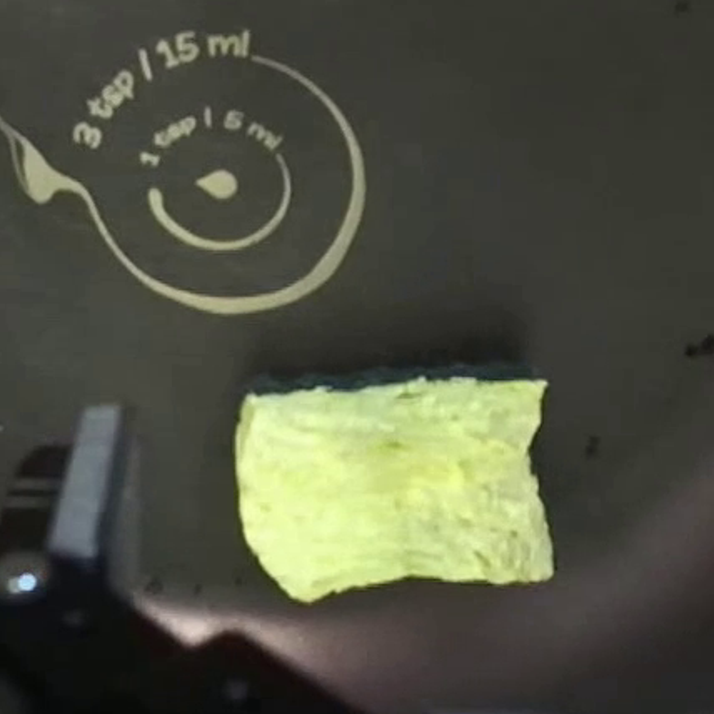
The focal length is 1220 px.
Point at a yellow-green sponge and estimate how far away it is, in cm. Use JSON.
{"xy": [386, 481], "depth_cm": 25.2}
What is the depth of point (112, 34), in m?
0.233
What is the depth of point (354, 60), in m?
0.229
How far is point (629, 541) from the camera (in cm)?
26.5
